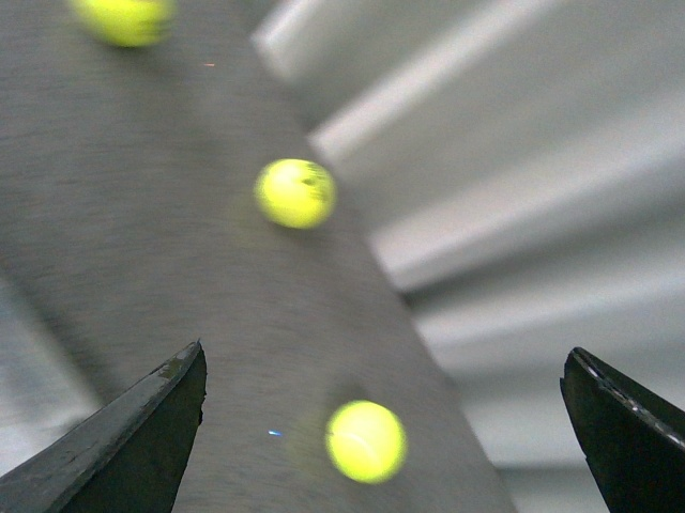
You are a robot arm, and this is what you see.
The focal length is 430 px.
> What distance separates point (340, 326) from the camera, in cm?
Point (340, 326) sits about 45.8cm away.
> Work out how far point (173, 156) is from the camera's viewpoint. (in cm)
It's 37.7cm away.
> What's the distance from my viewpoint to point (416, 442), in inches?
About 19.2in.
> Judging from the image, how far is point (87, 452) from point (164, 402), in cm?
Approximately 1.6cm.
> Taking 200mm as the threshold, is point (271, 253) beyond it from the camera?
Yes.
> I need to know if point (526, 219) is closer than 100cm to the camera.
Yes.
